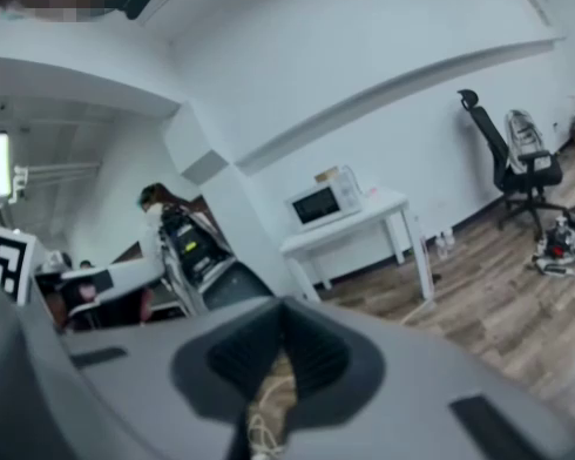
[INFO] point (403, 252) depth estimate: 5 feet
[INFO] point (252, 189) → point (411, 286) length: 5 feet
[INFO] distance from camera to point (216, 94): 4 feet
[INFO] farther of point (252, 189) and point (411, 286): Point (252, 189)
